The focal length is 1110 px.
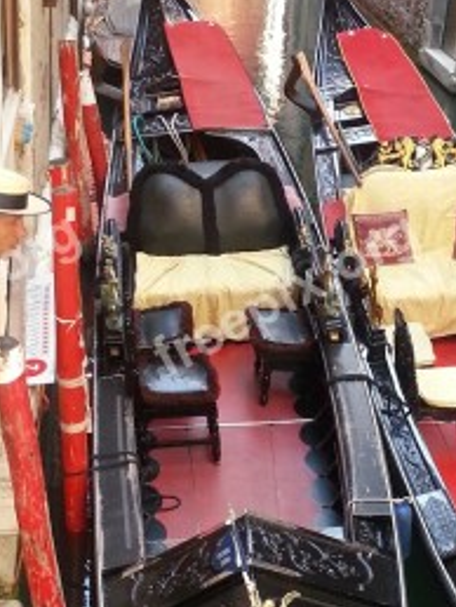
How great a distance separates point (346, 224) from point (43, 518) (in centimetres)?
236

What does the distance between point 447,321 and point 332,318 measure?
0.79 m

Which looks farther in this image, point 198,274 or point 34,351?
point 198,274

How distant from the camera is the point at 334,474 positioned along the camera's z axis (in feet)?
12.1

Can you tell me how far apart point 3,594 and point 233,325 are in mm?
1478

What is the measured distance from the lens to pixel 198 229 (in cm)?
464

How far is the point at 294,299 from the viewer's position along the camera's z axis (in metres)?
4.34

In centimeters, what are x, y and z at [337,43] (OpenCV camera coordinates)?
(67, -157, 684)

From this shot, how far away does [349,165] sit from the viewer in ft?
18.9

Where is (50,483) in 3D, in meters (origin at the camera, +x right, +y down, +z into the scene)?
(-0.68, 0.69, 4.33)

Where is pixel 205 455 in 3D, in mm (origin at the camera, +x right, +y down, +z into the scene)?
(-75, 516, 3785)

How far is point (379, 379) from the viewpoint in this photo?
3870 mm

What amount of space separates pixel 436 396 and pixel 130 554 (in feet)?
4.21

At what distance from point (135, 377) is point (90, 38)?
611 centimetres

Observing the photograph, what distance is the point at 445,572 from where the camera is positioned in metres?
3.05

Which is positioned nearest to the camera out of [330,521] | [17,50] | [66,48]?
[330,521]

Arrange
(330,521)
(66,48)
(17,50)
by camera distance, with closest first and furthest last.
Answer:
1. (330,521)
2. (17,50)
3. (66,48)

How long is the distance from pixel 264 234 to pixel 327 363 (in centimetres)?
105

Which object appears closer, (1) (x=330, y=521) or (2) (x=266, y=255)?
(1) (x=330, y=521)

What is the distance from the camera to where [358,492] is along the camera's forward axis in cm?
318

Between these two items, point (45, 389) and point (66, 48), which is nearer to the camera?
point (45, 389)

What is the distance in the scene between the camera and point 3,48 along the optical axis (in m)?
3.94

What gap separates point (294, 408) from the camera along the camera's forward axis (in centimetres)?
404
